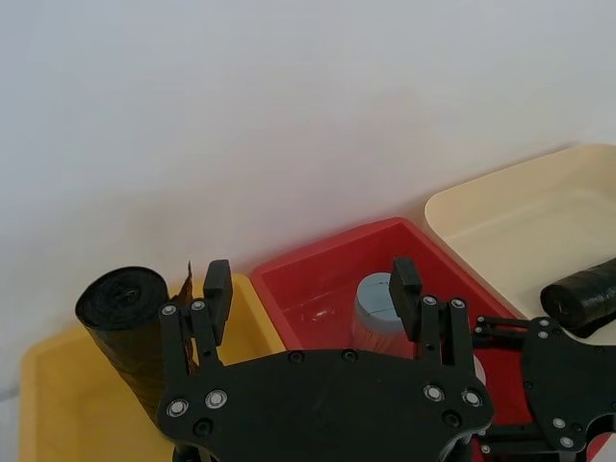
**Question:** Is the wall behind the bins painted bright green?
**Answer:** No, it's whitish.

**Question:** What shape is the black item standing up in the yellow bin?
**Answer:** It is a cylinder, like a tight roll.

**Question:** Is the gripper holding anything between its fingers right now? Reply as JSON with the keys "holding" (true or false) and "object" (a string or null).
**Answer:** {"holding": false, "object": null}

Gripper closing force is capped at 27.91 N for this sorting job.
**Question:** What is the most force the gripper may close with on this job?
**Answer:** The gripper may close with at most 27.91 N.

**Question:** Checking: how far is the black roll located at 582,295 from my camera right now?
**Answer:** 15.3 inches

